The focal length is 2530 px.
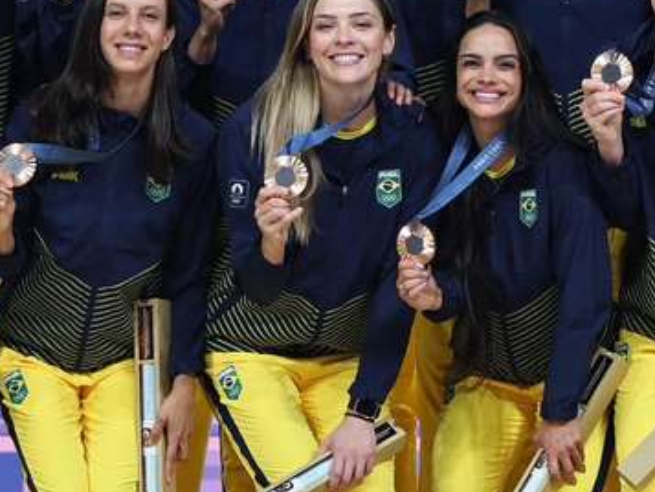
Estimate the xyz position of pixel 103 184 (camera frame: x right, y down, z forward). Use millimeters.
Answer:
(-539, -148, 6107)

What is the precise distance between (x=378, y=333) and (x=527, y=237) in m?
0.43

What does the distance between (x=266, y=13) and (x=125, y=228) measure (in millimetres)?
689

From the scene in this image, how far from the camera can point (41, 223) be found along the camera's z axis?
241 inches

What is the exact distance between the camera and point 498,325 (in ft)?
20.1

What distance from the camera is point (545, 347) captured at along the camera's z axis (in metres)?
6.15

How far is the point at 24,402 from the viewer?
6097 mm

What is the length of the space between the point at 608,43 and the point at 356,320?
928mm

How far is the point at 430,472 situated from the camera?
6.55 metres

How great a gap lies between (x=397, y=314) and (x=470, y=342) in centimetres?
25

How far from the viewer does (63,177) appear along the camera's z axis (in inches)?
240

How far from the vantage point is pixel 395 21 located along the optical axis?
20.2 ft

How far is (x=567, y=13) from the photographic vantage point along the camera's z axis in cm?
628

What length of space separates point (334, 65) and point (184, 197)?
0.51 m

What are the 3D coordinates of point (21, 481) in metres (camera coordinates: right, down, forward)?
(-1.12, 0.86, 9.24)

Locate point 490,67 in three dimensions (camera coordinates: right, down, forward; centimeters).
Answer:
(39, -43, 603)

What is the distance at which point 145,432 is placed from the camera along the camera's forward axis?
6085 millimetres

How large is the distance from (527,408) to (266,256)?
0.75 meters
